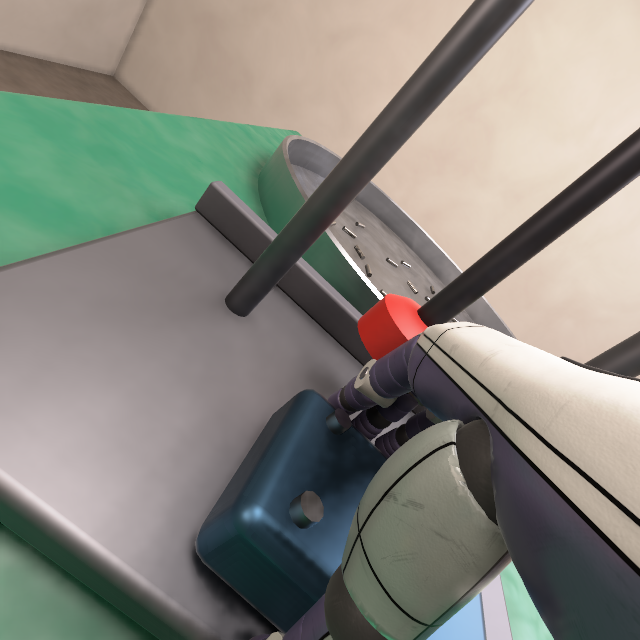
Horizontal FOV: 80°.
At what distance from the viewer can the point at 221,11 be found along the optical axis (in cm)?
197.6

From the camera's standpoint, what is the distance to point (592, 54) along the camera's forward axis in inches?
67.57

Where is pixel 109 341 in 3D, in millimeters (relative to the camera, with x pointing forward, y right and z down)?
(161, -89, 9)

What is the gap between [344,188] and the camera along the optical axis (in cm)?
18.8

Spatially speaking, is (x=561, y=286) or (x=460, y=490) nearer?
(x=460, y=490)

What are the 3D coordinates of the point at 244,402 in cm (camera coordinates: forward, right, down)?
(19.1, -3.8, 4.1)

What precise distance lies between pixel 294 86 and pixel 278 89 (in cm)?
9.2

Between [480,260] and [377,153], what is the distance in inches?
2.94

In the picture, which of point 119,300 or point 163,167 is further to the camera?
point 163,167

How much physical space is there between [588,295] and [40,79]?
115.69 inches

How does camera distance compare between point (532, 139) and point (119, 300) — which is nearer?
point (119, 300)

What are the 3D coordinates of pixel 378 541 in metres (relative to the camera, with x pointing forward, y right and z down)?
(0.079, 0.012, 0.046)

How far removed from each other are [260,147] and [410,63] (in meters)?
1.74

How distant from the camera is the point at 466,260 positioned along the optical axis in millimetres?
2203

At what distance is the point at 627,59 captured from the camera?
1.70 metres

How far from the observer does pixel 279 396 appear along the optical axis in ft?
0.69

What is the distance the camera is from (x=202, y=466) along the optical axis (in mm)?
153

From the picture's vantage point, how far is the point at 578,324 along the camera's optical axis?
86.84 inches

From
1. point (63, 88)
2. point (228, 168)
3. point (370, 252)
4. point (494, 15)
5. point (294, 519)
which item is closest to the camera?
point (294, 519)

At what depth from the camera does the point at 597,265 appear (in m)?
2.06

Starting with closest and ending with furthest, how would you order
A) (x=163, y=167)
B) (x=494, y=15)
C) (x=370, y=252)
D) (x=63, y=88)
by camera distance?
(x=494, y=15) < (x=163, y=167) < (x=370, y=252) < (x=63, y=88)

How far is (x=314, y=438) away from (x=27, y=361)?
0.11 meters

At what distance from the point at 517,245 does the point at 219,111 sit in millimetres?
2405
